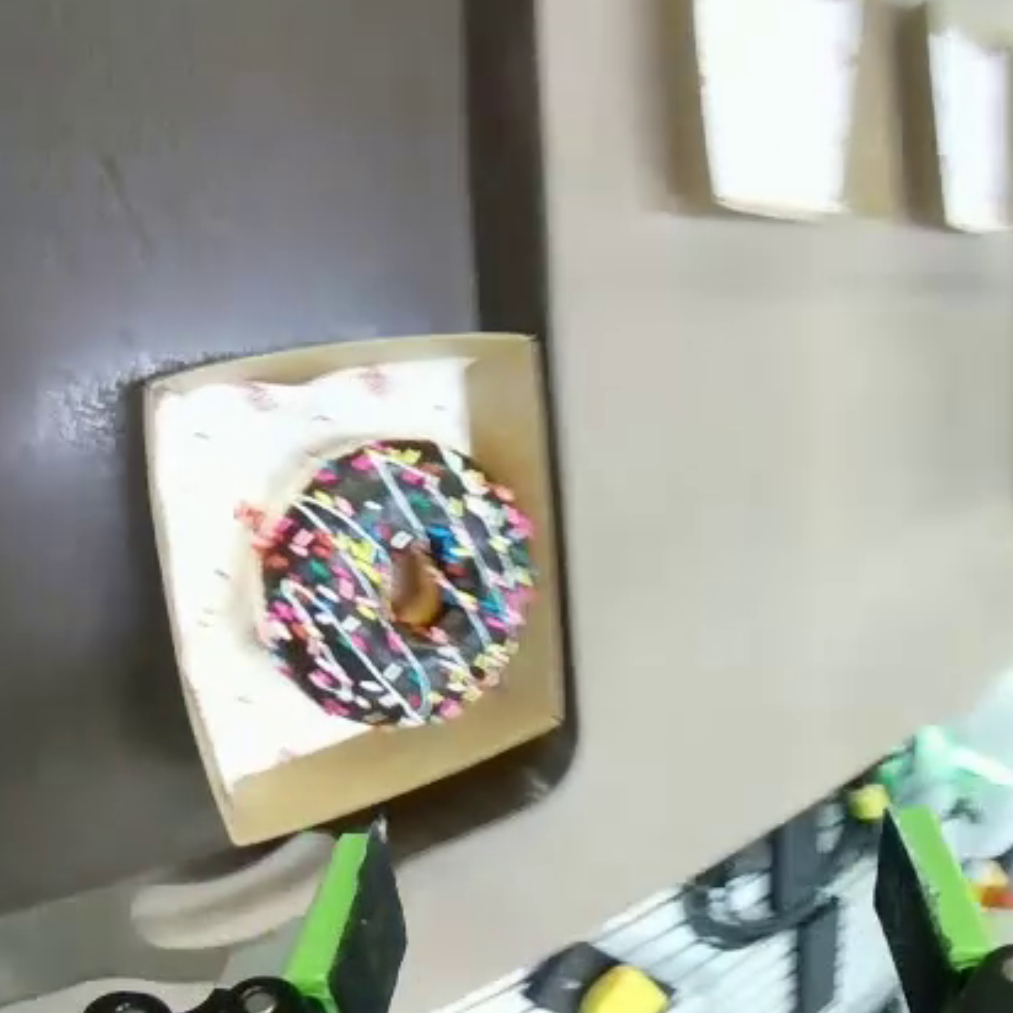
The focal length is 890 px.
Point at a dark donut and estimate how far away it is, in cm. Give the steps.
Position in the image: (399, 517)
Endpoints: (397, 441), (397, 724)
Apparent size = 724 - 441 = 283 px
True size ≈ 8.9 cm
Distance = focal length × true size / apparent size = 890 × 8.9 / 283 = 28.0 cm
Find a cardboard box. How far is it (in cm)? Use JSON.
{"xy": [384, 763], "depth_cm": 29.5}
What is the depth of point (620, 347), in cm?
36.1
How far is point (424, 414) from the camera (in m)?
0.298
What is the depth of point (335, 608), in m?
0.255
